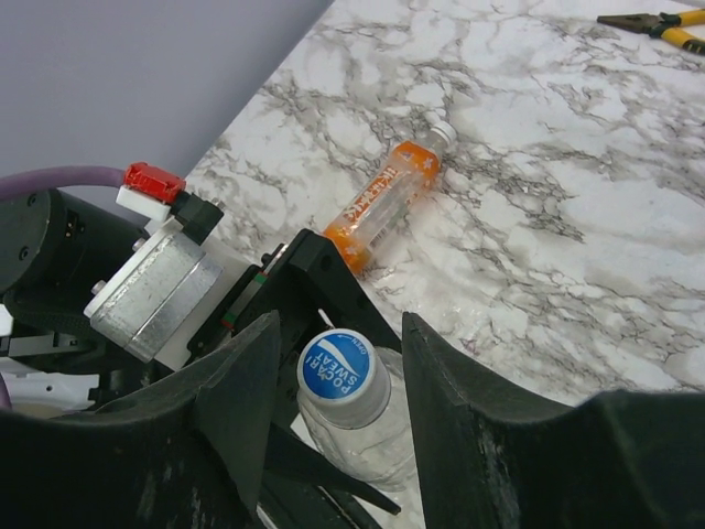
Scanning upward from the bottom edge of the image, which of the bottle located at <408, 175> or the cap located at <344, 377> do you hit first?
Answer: the cap
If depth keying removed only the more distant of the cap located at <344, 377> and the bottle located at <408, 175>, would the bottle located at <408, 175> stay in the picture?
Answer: no
